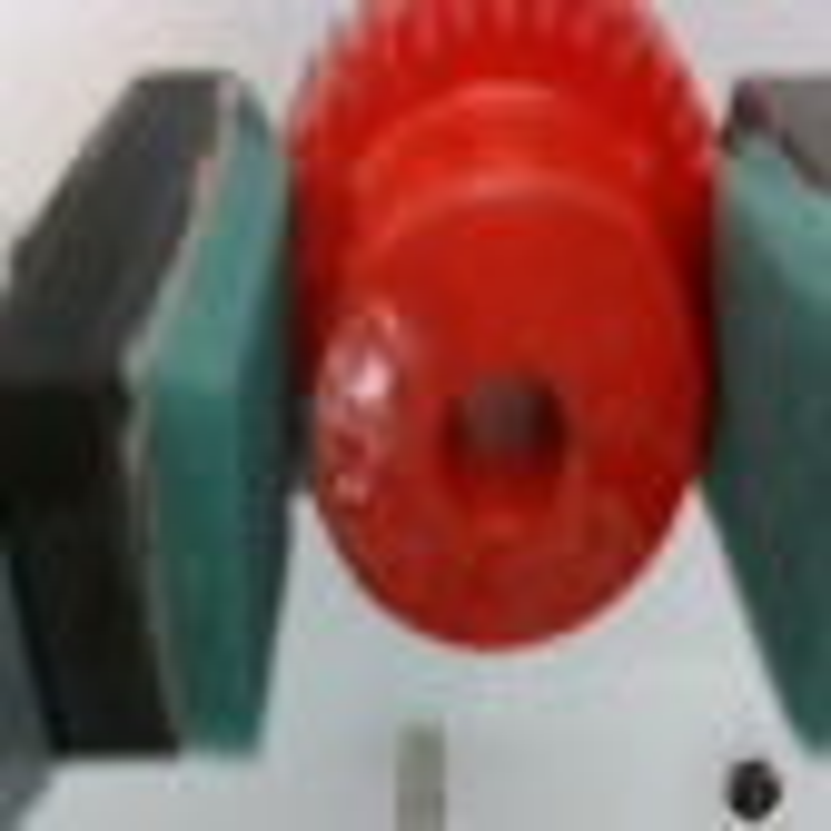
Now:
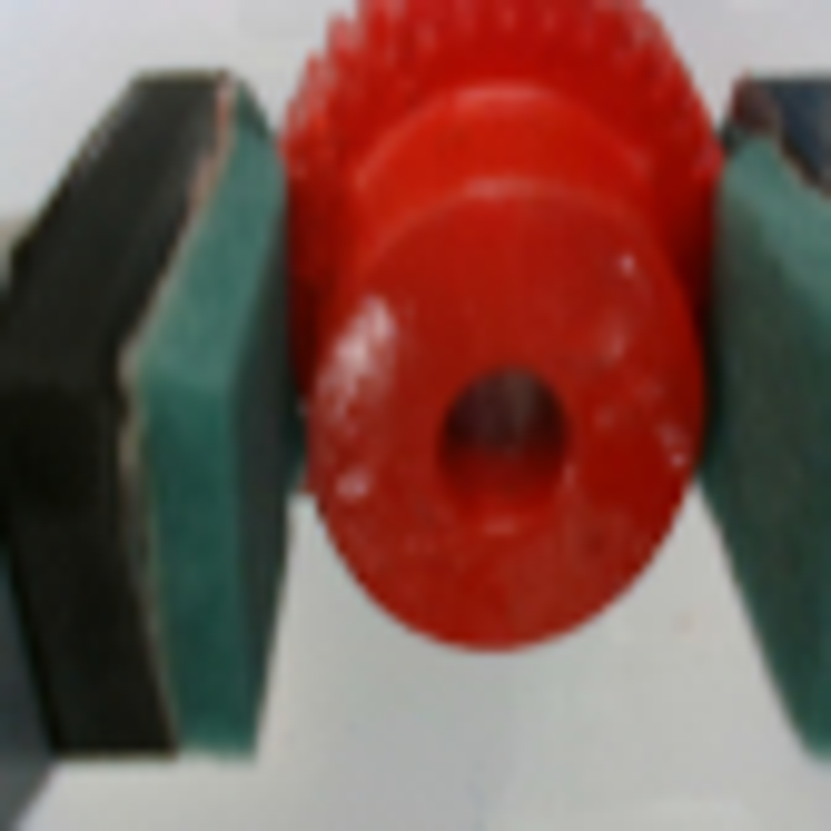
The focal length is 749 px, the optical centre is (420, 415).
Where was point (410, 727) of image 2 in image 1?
out of view
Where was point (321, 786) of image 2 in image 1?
out of view
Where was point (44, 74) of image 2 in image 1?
out of view
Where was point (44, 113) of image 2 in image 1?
out of view
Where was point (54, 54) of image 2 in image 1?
out of view
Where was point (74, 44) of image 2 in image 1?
out of view
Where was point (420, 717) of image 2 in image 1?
out of view
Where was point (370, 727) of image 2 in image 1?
out of view
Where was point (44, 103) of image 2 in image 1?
out of view
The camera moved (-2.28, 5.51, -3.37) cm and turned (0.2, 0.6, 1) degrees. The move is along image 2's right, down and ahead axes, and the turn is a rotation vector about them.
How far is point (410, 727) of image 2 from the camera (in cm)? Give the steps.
Same point in image 1: out of view, so can't triangulate
Depth ≈ 36.2 cm
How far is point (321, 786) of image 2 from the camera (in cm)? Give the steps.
Same point in image 1: out of view, so can't triangulate
Depth ≈ 37.5 cm
